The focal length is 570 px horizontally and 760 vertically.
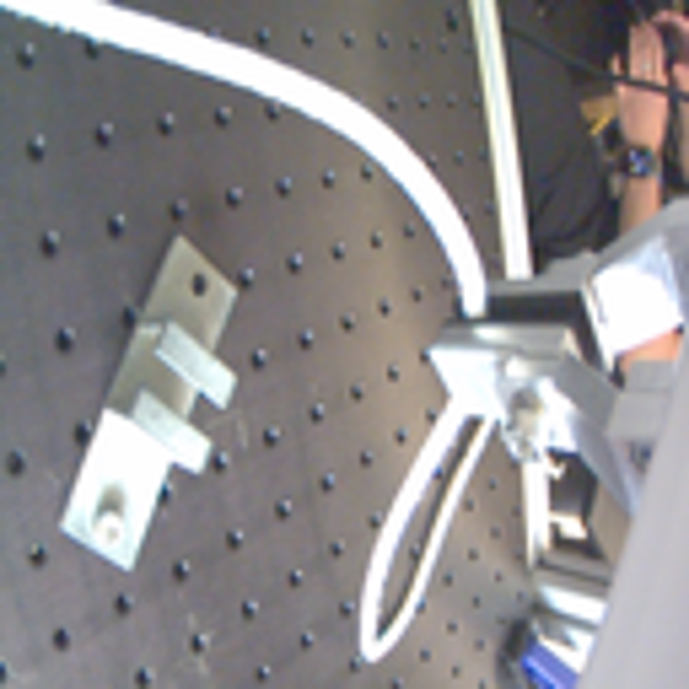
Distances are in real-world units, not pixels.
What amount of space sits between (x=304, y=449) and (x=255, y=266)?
2.50 inches

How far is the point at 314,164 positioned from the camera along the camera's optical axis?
0.249 metres

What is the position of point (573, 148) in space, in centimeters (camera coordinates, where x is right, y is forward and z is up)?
(24.0, 53.5, 15.1)

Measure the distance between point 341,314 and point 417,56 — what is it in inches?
4.82

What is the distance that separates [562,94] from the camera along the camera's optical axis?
1.719 ft

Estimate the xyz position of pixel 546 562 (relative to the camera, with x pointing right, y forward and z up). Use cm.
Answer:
(15.0, 38.1, -11.9)

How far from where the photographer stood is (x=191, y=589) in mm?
209

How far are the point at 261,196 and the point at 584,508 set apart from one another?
0.284 metres

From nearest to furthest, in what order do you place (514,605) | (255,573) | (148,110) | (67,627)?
(67,627)
(148,110)
(255,573)
(514,605)

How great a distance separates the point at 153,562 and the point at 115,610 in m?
0.020

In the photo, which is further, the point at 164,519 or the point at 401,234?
the point at 401,234

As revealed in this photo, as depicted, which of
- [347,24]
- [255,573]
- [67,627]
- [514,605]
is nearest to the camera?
[67,627]

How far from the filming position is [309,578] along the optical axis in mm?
247

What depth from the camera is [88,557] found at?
0.183 m

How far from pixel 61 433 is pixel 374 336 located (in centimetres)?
14.9

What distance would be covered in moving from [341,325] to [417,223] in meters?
0.064

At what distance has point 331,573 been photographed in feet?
0.837

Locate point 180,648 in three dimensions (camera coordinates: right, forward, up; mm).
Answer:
(-63, 205, -90)

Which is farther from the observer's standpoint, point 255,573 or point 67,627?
point 255,573

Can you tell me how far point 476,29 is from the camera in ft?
1.104

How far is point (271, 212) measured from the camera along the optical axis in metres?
0.234

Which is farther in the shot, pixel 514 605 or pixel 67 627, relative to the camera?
pixel 514 605

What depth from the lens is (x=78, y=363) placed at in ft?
0.596
